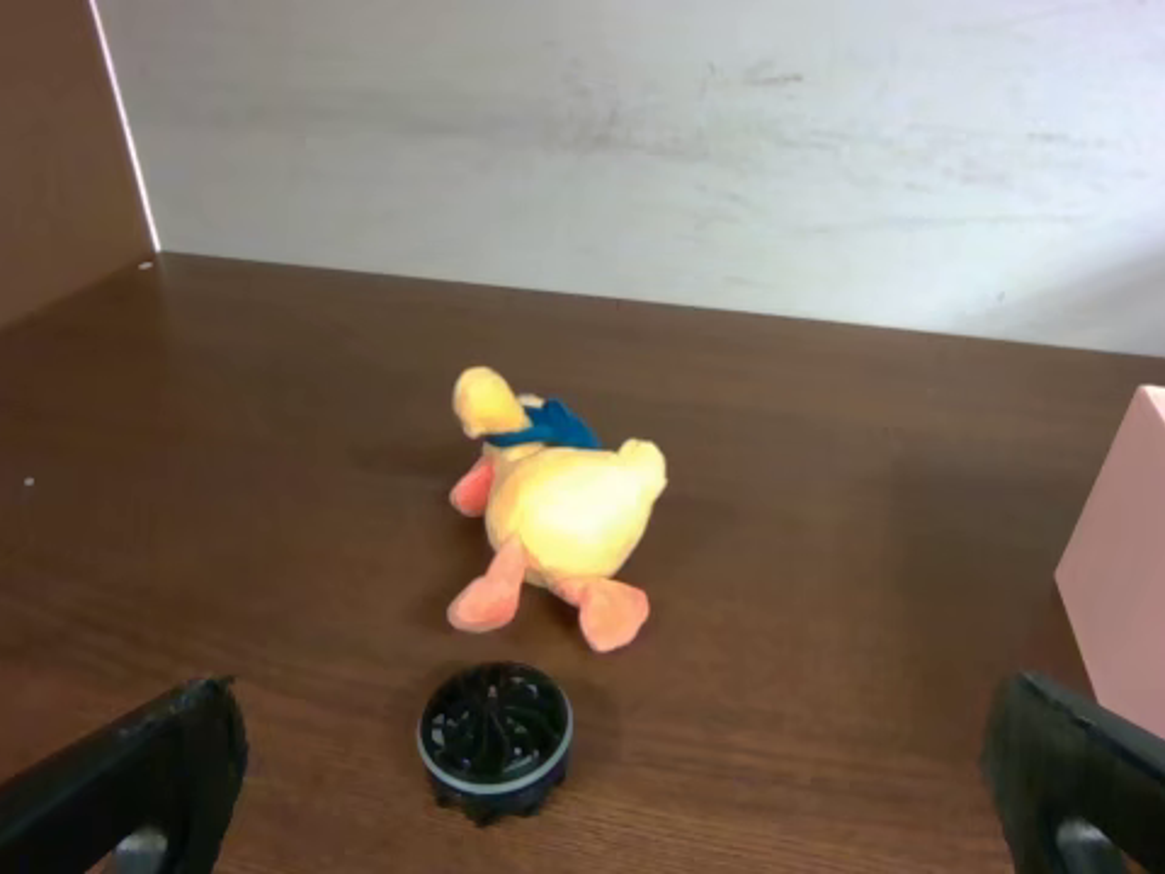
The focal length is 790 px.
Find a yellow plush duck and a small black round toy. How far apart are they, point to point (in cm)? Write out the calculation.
Yellow plush duck: at (559, 494), depth ≈ 32.3 cm
Small black round toy: at (496, 729), depth ≈ 25.9 cm
Offset in the image plane ≈ 7.5 cm
Depth offset = 32.3 - 25.9 = 6.4 cm
Total distance = √(offset in the image plane² + depth offset²) = √(7.5² + 6.4²) = 9.9 cm
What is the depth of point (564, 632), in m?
0.331
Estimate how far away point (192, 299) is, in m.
0.604
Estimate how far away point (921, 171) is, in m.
0.536
